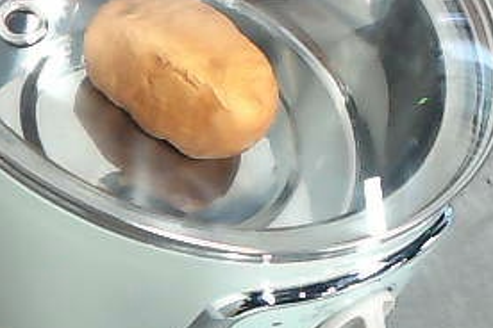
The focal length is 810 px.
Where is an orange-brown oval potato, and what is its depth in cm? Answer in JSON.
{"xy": [167, 56], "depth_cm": 34.2}
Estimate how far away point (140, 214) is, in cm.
24.8
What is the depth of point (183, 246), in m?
0.249
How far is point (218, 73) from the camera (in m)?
0.342
